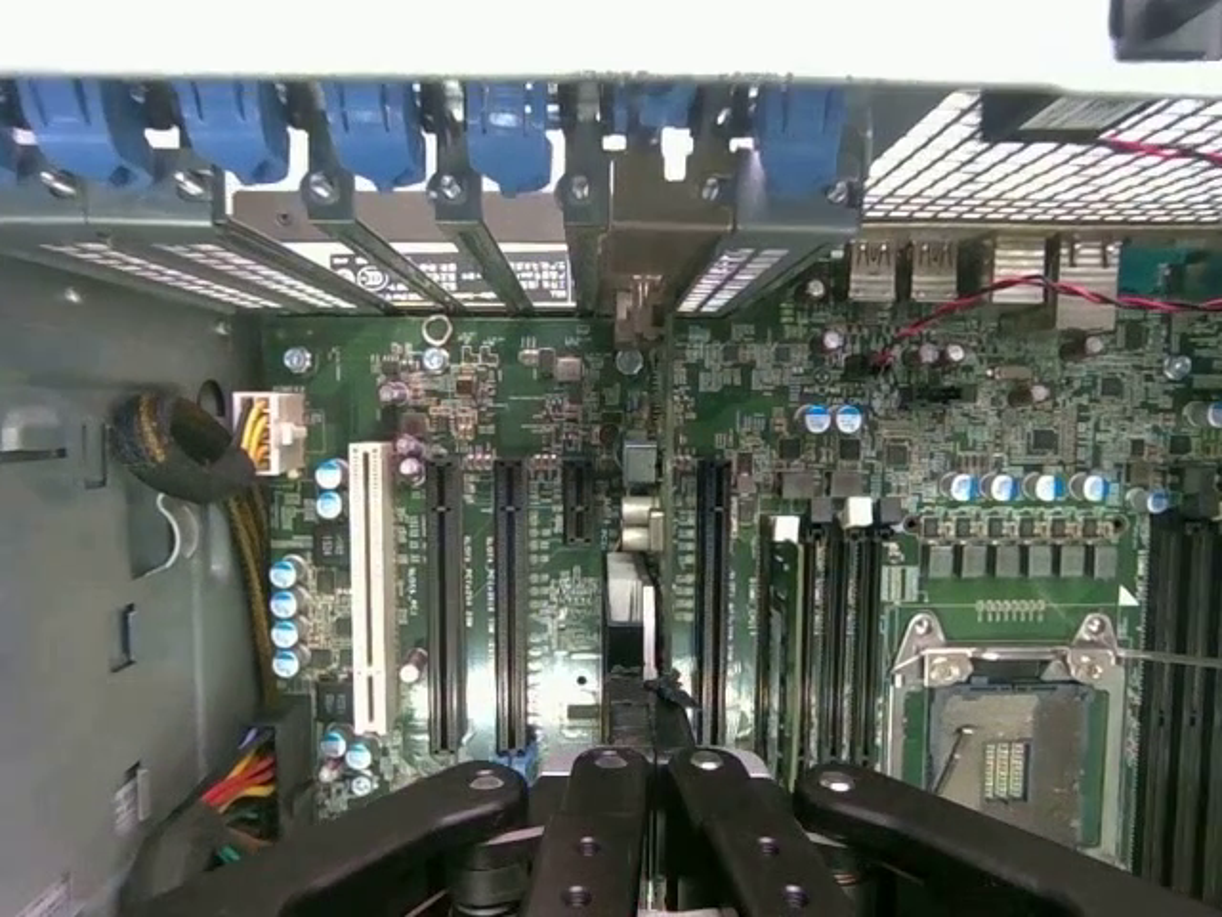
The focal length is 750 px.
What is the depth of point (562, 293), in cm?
19.4
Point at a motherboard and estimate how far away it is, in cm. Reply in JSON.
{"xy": [867, 533], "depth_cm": 22.4}
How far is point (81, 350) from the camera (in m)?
0.156
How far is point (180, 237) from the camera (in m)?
0.126
